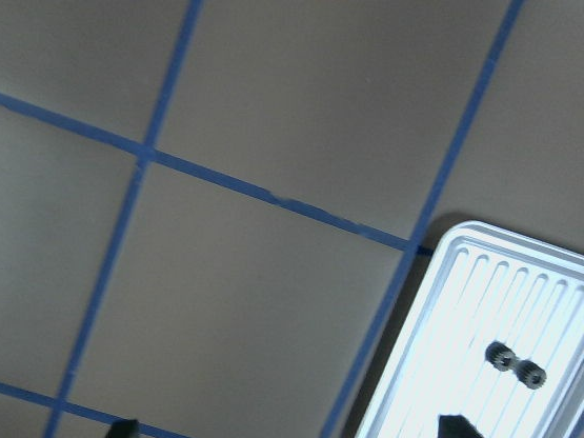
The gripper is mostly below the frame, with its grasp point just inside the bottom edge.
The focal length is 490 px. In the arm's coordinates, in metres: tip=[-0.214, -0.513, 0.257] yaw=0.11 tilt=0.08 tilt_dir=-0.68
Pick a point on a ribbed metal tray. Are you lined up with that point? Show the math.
Ribbed metal tray: pixel (498, 284)
Spot straight below the gripper: (246, 269)
Error right in the picture ~ 0.223 m
Error up in the picture ~ -0.024 m
Picture right, in the arm's axes = (cos(yaw), sin(yaw)) = (cos(0.11), sin(0.11)) = (0.994, 0.110)
Picture up, in the arm's axes = (-sin(yaw), cos(yaw)) = (-0.110, 0.994)
Move = error right * picture right + error up * picture up = 0.223 * (0.994, 0.110) + (-0.024) * (-0.110, 0.994) = (0.224, 0.001) m
Goal = tip + move = (-0.214, -0.513) + (0.224, 0.001) = (0.010, -0.512) m
Length of the move = sqrt(0.224**2 + 0.001**2) = 0.224 m
Lined up (within 0.02 m)? 0.224 >= 0.02, so no
